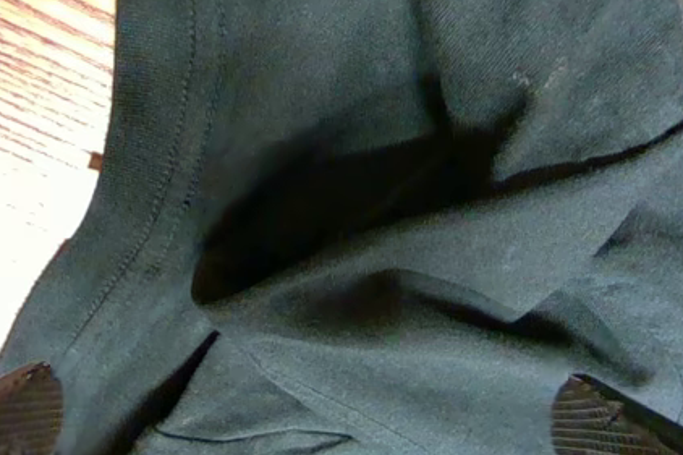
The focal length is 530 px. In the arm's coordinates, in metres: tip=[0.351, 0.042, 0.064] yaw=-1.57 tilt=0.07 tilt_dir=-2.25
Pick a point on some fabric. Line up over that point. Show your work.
Fabric: pixel (447, 199)
Spot straight below the gripper: (296, 211)
Error right in the image ≈ 0.043 m
Error up in the image ≈ 0.005 m
Image right, in the arm's axes = (cos(yaw), sin(yaw)) = (cos(-1.57), sin(-1.57)) = (0.001, -1.000)
Image up, in the arm's axes = (-sin(yaw), cos(yaw)) = (1.000, 0.001)
Move = error right × image right + error up × image up = 0.043 × (0.001, -1.000) + 0.005 × (1.000, 0.001) = (0.005, -0.043) m
Target = tip + move = (0.351, 0.042) + (0.005, -0.043) = (0.356, -0.001) m
Distance to move = √(0.005² + (-0.043)²) = 0.043 m
Lined up already (within 0.02 m)? 0.043 ≥ 0.02, so no
